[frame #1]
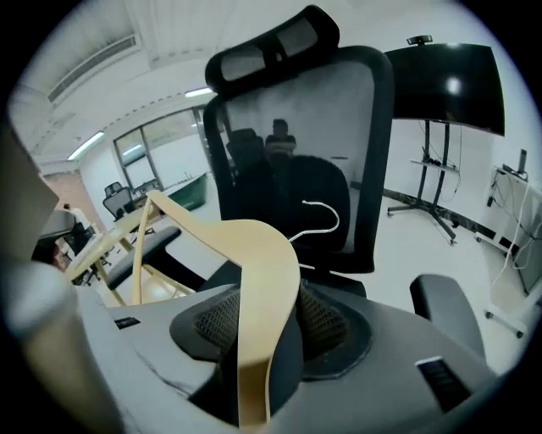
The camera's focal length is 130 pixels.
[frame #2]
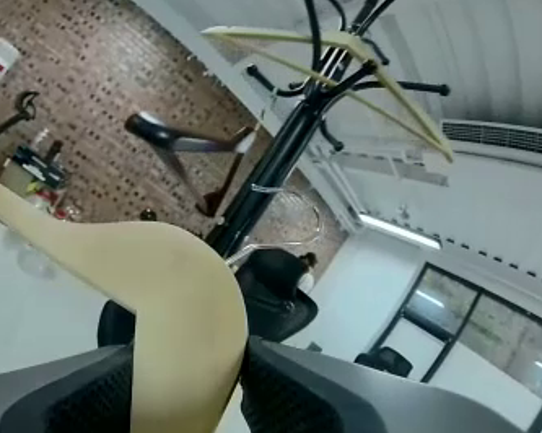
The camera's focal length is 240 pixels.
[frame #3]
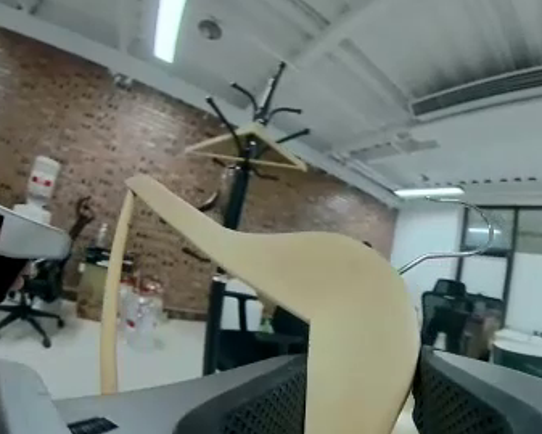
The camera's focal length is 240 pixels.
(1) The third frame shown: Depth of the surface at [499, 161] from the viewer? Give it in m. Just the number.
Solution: 3.26
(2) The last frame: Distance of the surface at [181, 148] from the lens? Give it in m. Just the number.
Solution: 4.17
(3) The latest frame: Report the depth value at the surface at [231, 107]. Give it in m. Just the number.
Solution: 4.57
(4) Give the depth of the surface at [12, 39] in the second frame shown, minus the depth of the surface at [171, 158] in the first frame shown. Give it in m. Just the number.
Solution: -2.78
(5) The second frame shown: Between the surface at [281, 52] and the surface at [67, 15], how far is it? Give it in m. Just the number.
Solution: 3.02
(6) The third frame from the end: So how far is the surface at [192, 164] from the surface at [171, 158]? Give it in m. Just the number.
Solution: 0.93
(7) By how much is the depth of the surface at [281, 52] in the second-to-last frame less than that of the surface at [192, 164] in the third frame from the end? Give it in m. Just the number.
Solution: 1.67
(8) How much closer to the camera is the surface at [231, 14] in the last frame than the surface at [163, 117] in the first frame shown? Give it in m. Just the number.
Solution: 0.83
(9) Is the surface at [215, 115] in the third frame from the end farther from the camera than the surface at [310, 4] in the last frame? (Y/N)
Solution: N
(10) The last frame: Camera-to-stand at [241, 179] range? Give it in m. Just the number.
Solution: 1.13
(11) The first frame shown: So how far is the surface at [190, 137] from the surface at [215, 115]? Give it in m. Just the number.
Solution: 5.86
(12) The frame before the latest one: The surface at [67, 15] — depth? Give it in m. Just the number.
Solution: 2.00
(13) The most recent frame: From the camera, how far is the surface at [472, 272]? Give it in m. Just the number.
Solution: 4.47
